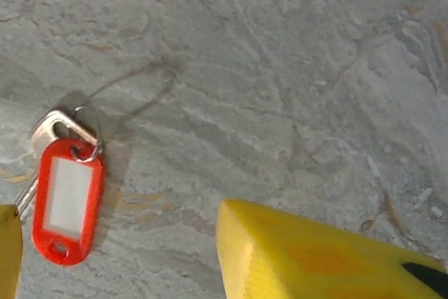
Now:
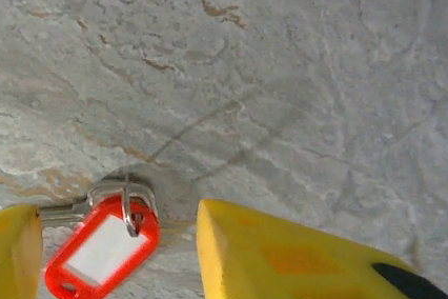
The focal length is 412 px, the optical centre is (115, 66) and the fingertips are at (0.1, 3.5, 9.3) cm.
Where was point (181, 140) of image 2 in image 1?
[131, 113]
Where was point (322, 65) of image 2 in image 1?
[238, 23]
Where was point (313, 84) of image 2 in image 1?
[235, 42]
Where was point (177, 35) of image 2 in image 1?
[108, 18]
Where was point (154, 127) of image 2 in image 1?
[106, 104]
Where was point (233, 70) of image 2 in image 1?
[161, 40]
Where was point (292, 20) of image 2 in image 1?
out of view
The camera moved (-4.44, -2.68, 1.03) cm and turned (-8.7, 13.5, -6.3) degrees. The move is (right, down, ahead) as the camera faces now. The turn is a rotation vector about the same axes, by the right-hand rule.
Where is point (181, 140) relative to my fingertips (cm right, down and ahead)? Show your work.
Same point in image 1: (131, 113)
Lens distortion: small
With the camera's turn undone = (131, 113) rotated by (8.7, -13.5, 6.3) degrees = (31, 46)
Shift in x = 31 − 181 = -150 px
Pixels from centre = 31 − 115 = -84 px
Depth = (focal length × move right − pixels from centre × move ahead) / shift = (412 × (-4.44) − (-84) × 1.03) / (-150) = (-1829.28 − (-86.52)) / (-150) = -1742.76 / (-150) = 11.6 cm
Right of the camera = (x − centre x) × depth / focal length = (181 − 115) × 11.6 / 412 = 1.9 cm
Down from the camera = (y − centre y) × depth / focal length = (140 − 66) × 11.6 / 412 = 2.1 cm
From the fingertips = (right, down, depth) − fingertips = (1.9, 2.1, 11.6) − (0.1, 3.5, 9.3) = (1.8, -1.4, 2.3) cm
Would the fingertips close on that exact spot? no
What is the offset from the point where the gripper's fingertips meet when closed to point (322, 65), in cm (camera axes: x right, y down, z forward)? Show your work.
Same point in image 1: (238, 23)
Lens distortion: small
With the camera's turn undone = (238, 23) rotated by (8.7, -13.5, 6.3) degrees = (147, -30)
Shift in x = 147 − 322 = -175 px
Pixels from centre = 147 − 115 = 32 px
Depth = (focal length × move right − pixels from centre × move ahead) / shift = (412 × (-4.44) − 32 × 1.03) / (-175) = (-1829.28 − 32.96) / (-175) = -1862.24 / (-175) = 10.6 cm
Right of the camera = (x − centre x) × depth / focal length = (322 − 115) × 10.6 / 412 = 5.3 cm
Down from the camera = (y − centre y) × depth / focal length = (65 − 66) × 10.6 / 412 = 0.0 cm
From the fingertips = (right, down, depth) − fingertips = (5.3, 0.0, 10.6) − (0.1, 3.5, 9.3) = (5.2, -3.5, 1.3) cm
Would the fingertips close on that exact spot? no
